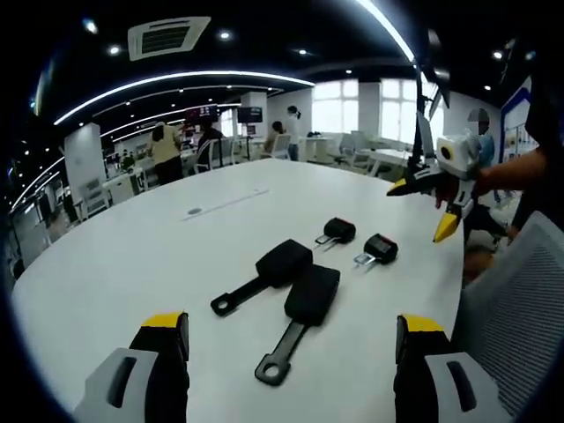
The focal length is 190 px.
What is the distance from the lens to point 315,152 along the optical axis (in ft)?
13.137

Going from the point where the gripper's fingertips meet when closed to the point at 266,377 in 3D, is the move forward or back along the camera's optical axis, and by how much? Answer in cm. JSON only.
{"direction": "forward", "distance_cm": 2.0}

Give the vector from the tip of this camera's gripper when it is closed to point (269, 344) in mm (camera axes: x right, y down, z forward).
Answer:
(-27, 70, 57)

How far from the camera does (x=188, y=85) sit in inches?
135.09

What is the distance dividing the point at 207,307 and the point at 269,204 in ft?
1.084

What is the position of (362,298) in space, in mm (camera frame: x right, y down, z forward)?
(95, 97, 222)

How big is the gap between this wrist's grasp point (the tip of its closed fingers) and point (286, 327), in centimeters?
9.6

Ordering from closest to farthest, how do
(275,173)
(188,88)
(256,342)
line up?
(256,342) → (275,173) → (188,88)

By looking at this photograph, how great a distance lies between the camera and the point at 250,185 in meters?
0.640

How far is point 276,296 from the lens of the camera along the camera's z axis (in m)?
0.233

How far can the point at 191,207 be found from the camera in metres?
0.502

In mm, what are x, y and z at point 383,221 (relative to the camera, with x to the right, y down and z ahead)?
(217, -9, 398)

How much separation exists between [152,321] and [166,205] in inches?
23.16

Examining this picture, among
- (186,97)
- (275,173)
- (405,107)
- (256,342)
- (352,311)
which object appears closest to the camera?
(256,342)

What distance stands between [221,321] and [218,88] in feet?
20.587

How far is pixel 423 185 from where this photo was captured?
276 mm

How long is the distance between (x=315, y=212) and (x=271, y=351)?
0.331 m

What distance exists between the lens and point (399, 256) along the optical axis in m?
0.289

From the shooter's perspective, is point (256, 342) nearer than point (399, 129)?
Yes

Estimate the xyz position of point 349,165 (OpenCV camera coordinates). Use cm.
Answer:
(99.8, -102.5, 295.4)

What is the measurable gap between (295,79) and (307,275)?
556.2 centimetres

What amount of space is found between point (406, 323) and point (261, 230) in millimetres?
327

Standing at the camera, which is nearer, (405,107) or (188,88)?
(405,107)

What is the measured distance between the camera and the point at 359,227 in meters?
0.376

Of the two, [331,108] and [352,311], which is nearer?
[352,311]

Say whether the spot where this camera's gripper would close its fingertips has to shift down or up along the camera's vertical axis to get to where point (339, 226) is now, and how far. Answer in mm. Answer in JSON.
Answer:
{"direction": "up", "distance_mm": 56}

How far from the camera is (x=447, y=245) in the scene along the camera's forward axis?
0.991 feet
